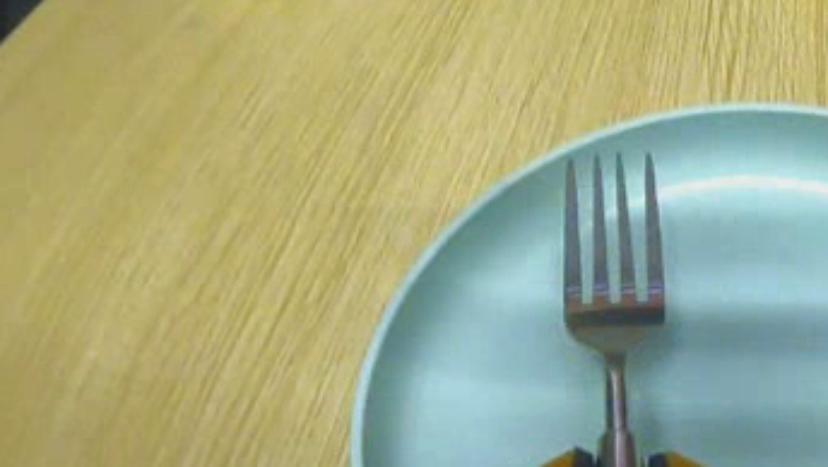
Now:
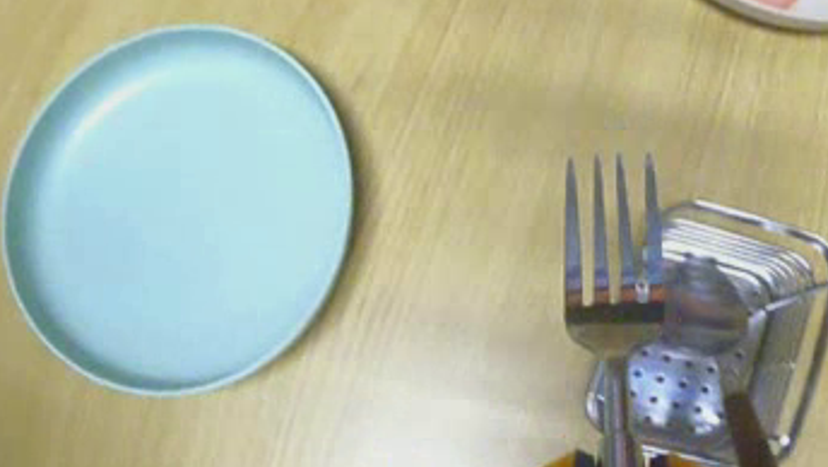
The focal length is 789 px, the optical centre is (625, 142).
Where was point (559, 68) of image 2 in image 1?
out of view
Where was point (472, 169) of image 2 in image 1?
out of view
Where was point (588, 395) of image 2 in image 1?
out of view
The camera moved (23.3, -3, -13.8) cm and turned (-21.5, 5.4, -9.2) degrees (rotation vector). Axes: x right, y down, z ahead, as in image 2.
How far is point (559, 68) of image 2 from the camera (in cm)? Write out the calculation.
Same point in image 1: out of view, so can't triangulate
Depth by eye ≈ 40.2 cm
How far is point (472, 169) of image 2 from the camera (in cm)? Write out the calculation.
Same point in image 1: out of view, so can't triangulate
Depth by eye ≈ 37.9 cm
